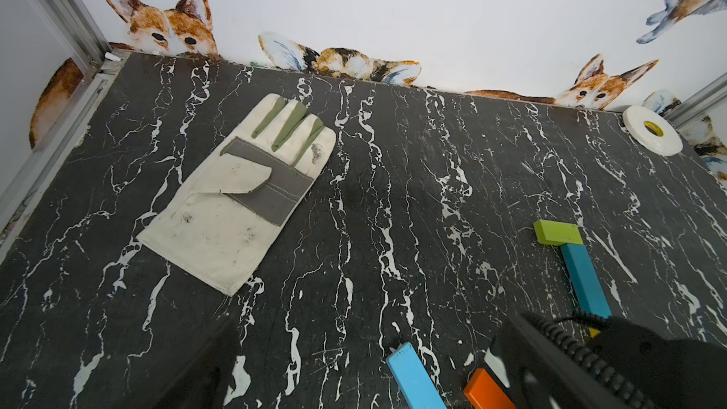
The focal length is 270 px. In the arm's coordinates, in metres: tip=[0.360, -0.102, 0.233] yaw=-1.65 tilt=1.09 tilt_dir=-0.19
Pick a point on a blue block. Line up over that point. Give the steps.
Blue block: at (425, 402)
Where the gripper would land: (323, 360)
Gap right in the picture ≈ 0.097 m
Gap up in the picture ≈ -0.031 m
Picture right, in the arm's axes = (cos(yaw), sin(yaw)) = (cos(-1.65), sin(-1.65)) = (-0.079, -0.997)
Picture up, in the arm's axes = (-sin(yaw), cos(yaw)) = (0.997, -0.079)
Move = gap right × picture right + gap up × picture up = 0.097 × (-0.079, -0.997) + (-0.031) × (0.997, -0.079) = (-0.039, -0.094) m
Target = tip + move = (0.360, -0.102) + (-0.039, -0.094) = (0.321, -0.196) m
Distance to move = √((-0.039)² + (-0.094)²) = 0.102 m
Lined up before the move (within 0.02 m)? 0.102 ≥ 0.02, so no
